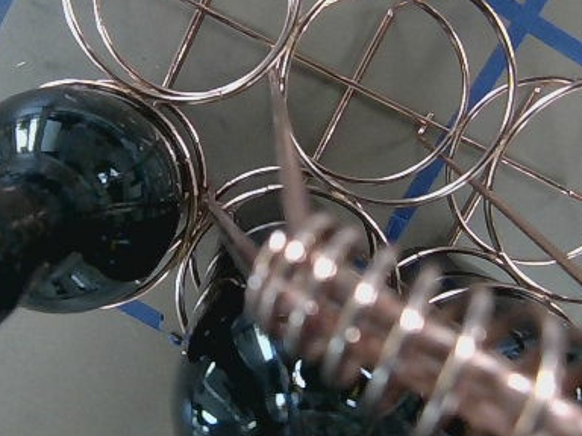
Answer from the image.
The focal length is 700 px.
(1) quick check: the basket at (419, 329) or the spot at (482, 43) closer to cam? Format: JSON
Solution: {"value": "basket at (419, 329)"}
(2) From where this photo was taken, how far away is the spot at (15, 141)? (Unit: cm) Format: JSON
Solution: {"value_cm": 20}
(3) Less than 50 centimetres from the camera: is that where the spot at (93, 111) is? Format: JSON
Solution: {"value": true}
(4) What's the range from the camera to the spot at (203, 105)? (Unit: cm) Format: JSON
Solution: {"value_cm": 37}
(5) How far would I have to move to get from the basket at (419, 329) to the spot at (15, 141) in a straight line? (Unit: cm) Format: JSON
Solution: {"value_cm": 12}
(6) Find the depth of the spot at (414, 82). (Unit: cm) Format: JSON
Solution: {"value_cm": 37}
